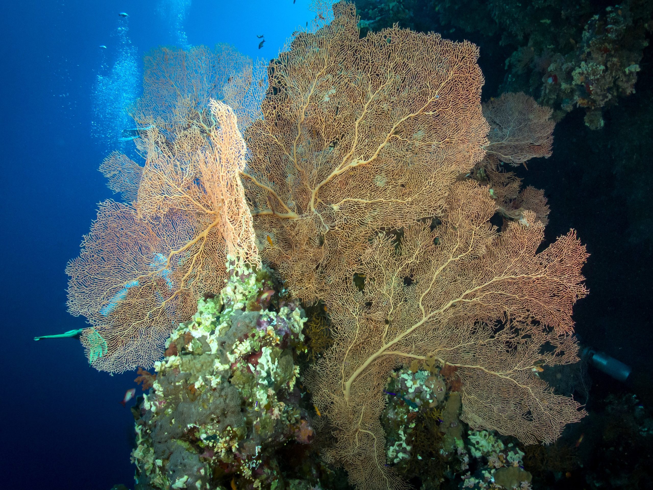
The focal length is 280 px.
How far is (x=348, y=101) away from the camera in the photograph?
342 cm

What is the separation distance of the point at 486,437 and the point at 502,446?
0.30m

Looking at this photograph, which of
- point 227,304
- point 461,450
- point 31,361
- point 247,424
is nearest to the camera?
point 247,424

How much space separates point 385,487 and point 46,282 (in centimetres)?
3009

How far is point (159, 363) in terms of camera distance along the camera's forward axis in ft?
10.3

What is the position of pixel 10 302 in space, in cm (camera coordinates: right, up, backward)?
(-2318, -420, -2042)

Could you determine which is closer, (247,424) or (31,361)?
(247,424)

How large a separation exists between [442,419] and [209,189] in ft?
15.3

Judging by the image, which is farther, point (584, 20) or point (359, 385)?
point (584, 20)

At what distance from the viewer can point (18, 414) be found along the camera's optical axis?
18.5 m

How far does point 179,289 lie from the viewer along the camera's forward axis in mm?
3619

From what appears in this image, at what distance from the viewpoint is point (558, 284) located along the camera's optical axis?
3.48 metres

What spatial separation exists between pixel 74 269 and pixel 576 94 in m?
8.95

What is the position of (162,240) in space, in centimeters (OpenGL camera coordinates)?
(-205, 6, -349)

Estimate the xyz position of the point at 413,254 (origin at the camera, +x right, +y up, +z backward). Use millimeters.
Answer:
(1142, -122, -3645)

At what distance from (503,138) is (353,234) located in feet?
12.0

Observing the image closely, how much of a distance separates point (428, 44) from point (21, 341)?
30.0 metres

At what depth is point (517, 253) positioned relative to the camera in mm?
3512

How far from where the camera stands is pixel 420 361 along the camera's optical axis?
4.07 meters

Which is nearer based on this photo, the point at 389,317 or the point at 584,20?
the point at 389,317

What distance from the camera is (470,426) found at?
13.2ft

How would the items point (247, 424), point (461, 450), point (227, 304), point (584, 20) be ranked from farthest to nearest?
point (584, 20), point (461, 450), point (227, 304), point (247, 424)

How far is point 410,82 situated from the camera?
3438 mm
